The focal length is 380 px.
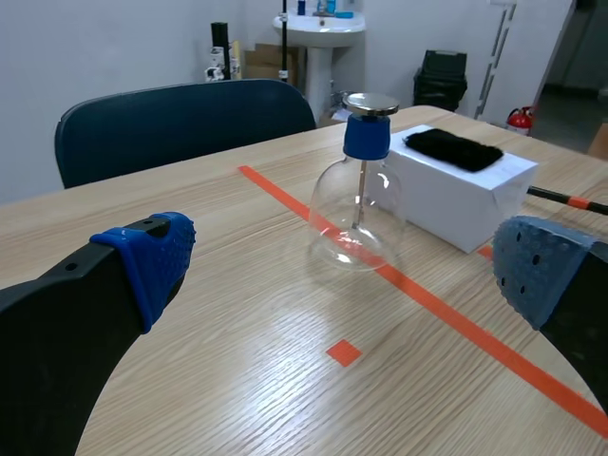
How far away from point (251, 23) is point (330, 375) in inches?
95.32

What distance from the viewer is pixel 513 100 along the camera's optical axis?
227.2 centimetres

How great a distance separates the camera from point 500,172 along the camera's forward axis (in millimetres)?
383

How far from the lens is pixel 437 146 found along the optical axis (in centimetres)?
41.5

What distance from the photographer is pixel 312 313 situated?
315 millimetres

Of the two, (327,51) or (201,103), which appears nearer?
(201,103)

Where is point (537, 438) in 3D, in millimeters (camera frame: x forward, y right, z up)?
(238, 148, -131)

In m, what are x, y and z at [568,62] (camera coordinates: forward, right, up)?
(3.359, 2.374, 1.570)

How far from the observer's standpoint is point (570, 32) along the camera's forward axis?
10.585 feet

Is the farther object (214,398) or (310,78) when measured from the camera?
(310,78)

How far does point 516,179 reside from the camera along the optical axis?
386 mm

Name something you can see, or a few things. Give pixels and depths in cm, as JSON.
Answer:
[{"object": "flask", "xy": [360, 203], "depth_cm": 32.5}, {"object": "box", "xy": [461, 185], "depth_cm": 37.3}]

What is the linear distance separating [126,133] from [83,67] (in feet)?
2.90

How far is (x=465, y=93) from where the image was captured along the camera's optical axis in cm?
227.3

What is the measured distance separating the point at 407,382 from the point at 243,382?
4.55 inches

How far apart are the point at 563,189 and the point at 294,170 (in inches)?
15.42

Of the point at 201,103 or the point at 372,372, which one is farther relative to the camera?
the point at 201,103

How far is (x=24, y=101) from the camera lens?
105.0cm
